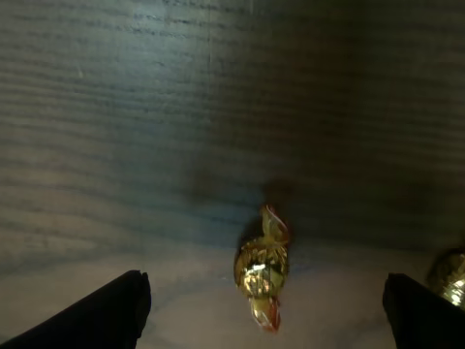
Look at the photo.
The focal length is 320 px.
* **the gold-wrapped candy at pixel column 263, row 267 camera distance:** 4 inches
